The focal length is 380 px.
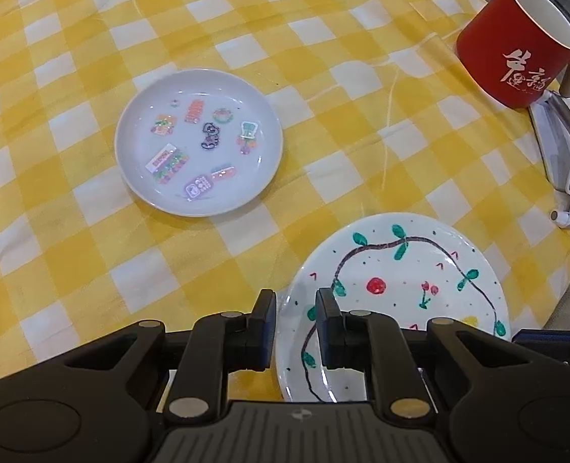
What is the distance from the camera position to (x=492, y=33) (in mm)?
240

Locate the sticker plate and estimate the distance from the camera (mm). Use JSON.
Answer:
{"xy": [199, 142], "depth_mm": 215}

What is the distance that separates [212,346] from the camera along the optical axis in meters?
0.086

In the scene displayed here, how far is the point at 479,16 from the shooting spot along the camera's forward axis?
255 mm

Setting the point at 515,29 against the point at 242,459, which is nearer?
the point at 242,459

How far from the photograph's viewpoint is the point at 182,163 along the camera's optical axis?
0.687 ft

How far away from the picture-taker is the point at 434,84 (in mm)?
272

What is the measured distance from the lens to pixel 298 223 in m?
0.216

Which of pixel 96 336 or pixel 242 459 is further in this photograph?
pixel 96 336

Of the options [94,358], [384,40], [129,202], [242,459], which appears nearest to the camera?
[242,459]

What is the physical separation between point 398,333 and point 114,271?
15.4 cm

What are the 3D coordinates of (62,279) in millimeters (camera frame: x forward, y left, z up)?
(180, 121, -28)

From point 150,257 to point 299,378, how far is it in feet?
0.325

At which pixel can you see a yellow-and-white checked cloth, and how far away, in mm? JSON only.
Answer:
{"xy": [45, 224], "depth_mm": 185}

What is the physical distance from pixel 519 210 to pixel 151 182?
0.861 ft

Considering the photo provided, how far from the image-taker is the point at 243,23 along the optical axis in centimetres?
25.3

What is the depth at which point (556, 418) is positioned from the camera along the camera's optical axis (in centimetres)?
4.9

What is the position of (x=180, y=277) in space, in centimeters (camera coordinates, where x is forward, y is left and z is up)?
(19.4, 5.5, -2.5)

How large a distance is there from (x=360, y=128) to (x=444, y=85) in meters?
0.099
